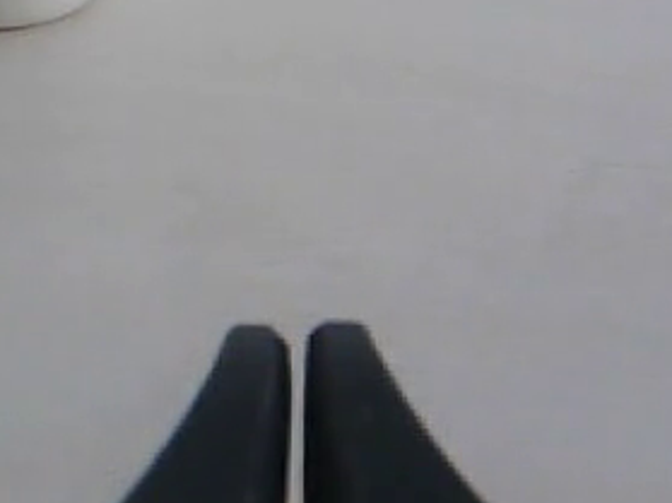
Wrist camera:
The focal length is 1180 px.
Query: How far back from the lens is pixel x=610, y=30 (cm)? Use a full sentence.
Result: From where the picture was taken, pixel x=610, y=30 is about 50.7 centimeters away.
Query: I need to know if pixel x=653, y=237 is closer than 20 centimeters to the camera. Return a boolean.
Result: false
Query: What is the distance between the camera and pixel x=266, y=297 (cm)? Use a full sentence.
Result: The camera is separated from pixel x=266, y=297 by 37.3 centimeters.
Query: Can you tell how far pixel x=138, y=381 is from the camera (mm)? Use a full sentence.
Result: From where the picture was taken, pixel x=138, y=381 is about 345 millimeters away.
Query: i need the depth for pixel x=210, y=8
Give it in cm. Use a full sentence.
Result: Relative to the camera, pixel x=210, y=8 sits at a depth of 49.5 centimeters.
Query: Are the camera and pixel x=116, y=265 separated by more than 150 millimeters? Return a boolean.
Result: true
